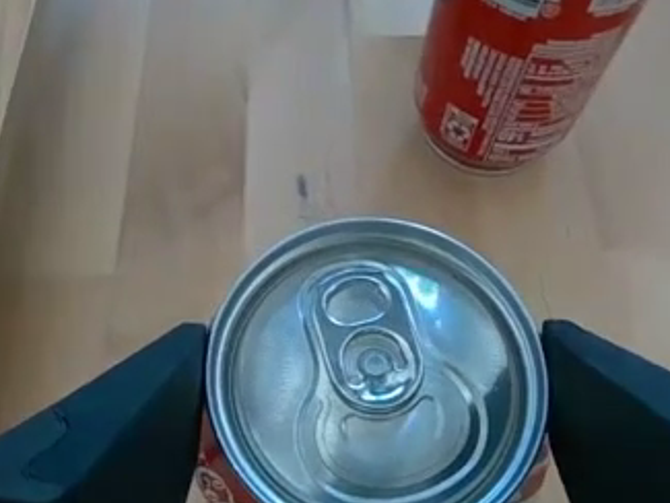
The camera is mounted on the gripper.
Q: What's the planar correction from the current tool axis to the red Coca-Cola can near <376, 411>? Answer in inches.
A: 0.1 to the right, 0.1 down
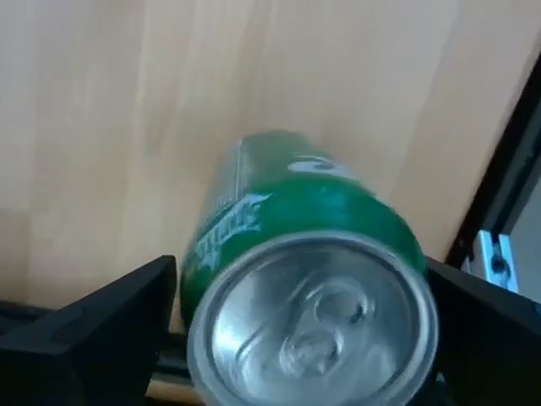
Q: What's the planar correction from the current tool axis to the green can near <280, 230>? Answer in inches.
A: 0.2 to the left, 1.1 up
